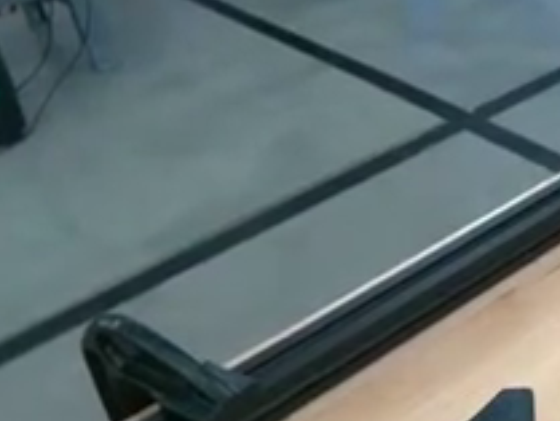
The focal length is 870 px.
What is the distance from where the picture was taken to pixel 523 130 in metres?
2.159

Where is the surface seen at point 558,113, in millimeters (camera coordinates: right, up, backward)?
(718, 258, -2194)

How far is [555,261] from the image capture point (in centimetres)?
38.8

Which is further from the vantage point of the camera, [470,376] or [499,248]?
[499,248]

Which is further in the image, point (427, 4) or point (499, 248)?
point (427, 4)

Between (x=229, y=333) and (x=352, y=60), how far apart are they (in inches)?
48.44

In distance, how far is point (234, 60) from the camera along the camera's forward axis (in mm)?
2850

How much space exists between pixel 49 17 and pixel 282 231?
162.0 centimetres

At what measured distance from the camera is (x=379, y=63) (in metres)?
2.648

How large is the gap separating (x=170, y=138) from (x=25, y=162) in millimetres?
373

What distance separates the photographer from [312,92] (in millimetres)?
2565

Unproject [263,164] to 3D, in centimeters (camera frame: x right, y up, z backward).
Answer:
(-2.9, 11.2, -226.4)

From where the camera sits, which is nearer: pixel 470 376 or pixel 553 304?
pixel 470 376

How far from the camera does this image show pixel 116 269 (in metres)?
2.001

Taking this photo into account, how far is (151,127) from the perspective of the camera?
2.564 metres

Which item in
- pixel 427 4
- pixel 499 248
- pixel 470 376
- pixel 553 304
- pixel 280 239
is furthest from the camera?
pixel 427 4

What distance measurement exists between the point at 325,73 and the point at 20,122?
0.837 metres

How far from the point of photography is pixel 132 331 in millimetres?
350

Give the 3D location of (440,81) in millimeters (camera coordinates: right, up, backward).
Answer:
(455, 368, -2471)

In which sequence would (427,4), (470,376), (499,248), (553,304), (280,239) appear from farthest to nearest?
(427,4) > (280,239) > (499,248) > (553,304) > (470,376)

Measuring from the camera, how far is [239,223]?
2.054 m

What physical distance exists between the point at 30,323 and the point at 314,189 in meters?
0.665

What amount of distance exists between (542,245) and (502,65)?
2212 mm
